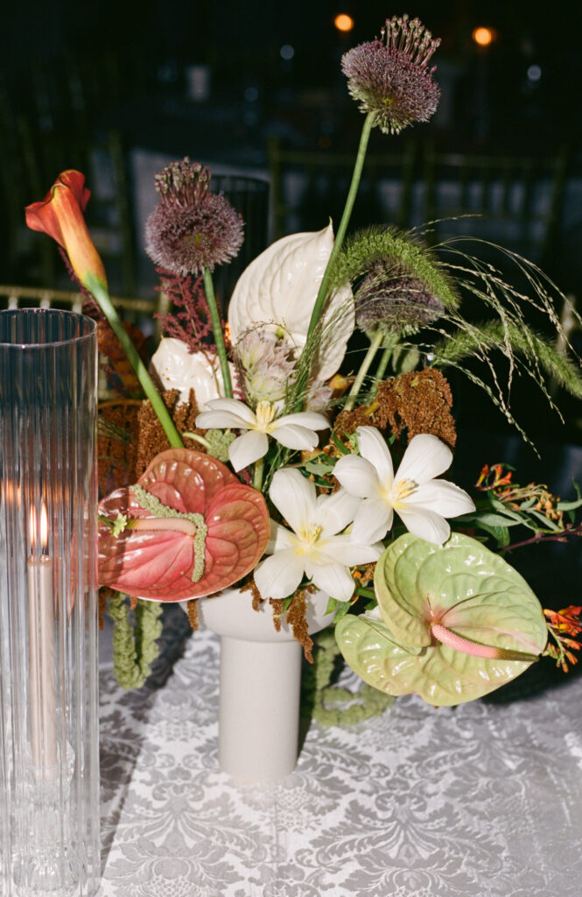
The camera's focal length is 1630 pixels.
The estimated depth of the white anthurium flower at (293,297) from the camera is 119.4 cm.
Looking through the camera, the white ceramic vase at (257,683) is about 123.5 cm away.
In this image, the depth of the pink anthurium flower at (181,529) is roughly 113.5 cm.
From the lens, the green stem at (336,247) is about 112.1 cm away.
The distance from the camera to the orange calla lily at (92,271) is 114.3 cm.
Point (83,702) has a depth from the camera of 109.0 cm.
